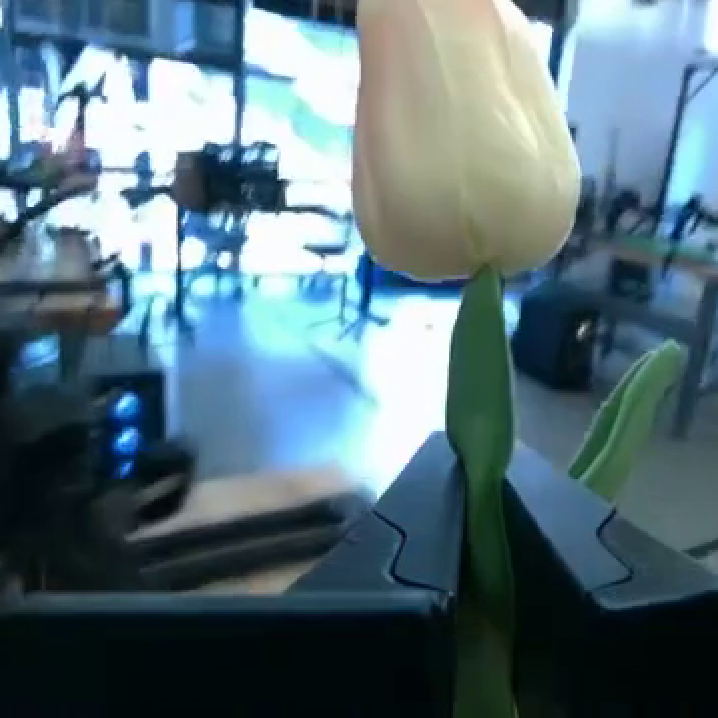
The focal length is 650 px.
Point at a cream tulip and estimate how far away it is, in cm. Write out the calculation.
Location: (467, 162)
Edges: (356, 140), (571, 140)
Size in pixels = 571 - 356 = 215 px
Actual size ≈ 3.1 cm
Distance = focal length × actual size / size in pixels = 650 × 3.1 / 215 = 9.4 cm
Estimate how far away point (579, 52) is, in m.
4.503
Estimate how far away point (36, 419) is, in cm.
35.8
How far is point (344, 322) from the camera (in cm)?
460.7
